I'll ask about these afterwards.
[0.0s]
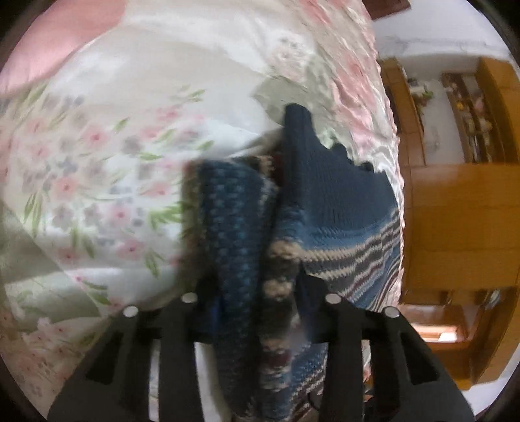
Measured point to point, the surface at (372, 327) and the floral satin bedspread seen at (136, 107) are 4.9 inches apart.
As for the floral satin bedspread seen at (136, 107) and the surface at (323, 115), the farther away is the surface at (323, 115).
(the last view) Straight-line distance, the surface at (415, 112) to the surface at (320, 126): 76.6 inches.
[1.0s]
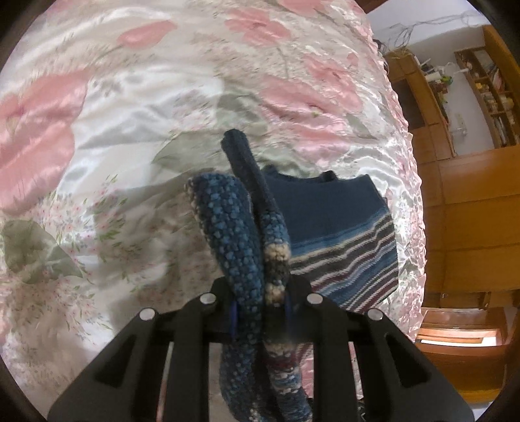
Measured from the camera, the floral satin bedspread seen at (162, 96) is 6.8 inches away.
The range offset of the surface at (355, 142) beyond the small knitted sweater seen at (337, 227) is 3.0 inches.
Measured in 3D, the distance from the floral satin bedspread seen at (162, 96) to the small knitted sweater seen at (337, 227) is 12.1 inches.
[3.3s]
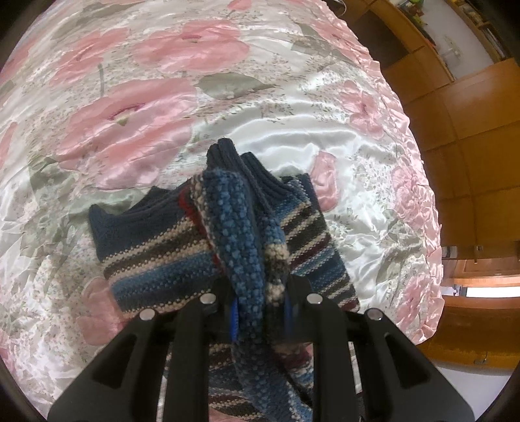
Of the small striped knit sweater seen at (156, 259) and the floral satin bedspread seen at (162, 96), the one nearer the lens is the small striped knit sweater.
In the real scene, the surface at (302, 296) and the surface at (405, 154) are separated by 20.7 inches, point to point.
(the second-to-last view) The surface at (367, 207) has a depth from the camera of 13.9 inches.
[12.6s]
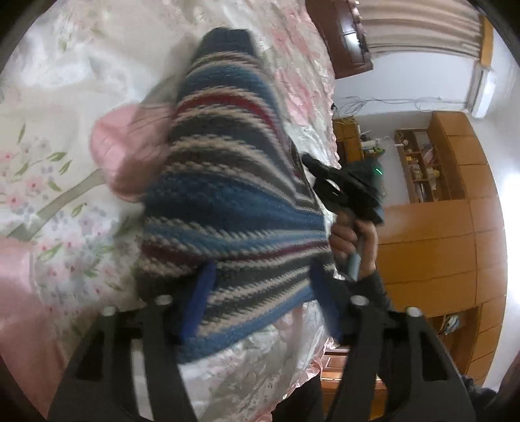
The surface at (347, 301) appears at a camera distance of 2.9 inches.
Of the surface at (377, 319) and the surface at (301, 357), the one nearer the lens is the surface at (377, 319).
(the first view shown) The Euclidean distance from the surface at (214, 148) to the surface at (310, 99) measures 5.5 inches.
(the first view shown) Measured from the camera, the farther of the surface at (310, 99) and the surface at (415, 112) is the surface at (415, 112).
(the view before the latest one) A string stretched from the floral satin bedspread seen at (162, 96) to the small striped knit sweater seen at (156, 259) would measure 9.0 inches.
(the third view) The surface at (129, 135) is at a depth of 8.1 inches.
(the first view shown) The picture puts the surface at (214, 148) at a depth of 3.6 inches.
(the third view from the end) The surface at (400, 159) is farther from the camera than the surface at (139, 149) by 14.2 inches.
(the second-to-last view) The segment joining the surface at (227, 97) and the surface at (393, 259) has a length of 16.8 inches.
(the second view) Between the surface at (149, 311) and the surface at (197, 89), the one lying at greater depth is the surface at (197, 89).
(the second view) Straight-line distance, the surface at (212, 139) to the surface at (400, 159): 24.3 inches.
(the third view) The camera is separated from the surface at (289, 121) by 11.1 inches.
